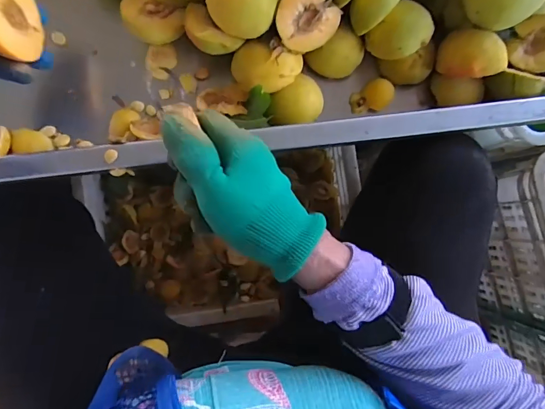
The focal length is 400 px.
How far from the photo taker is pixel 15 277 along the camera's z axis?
43.4 centimetres

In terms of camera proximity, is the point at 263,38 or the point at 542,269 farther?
the point at 542,269

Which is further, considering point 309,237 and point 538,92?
point 538,92

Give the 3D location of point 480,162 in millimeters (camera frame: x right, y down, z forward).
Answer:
(186, -38, 354)

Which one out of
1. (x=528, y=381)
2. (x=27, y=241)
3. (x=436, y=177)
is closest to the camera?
(x=528, y=381)

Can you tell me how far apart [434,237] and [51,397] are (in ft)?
1.434

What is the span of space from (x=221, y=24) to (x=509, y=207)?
1.636ft

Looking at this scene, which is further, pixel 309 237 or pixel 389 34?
pixel 389 34

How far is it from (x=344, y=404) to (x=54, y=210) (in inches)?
15.19

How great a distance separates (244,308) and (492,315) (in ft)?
1.566

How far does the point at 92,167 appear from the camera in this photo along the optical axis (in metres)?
0.340

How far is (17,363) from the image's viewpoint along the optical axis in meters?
0.422

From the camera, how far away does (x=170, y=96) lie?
39.1 cm

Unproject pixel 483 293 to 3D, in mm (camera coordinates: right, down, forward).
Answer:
(381, 161, 719)

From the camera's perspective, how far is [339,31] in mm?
362

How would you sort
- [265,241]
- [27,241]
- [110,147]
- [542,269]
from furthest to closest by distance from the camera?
[542,269] > [27,241] > [110,147] > [265,241]

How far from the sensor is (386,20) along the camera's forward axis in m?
0.351

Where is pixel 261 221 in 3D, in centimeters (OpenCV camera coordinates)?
(-0.7, 1.0, 24.5)

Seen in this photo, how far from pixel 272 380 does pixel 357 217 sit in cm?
21.2

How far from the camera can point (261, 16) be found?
0.329m

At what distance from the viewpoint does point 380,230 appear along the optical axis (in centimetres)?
42.1

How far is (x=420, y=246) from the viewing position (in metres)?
0.398
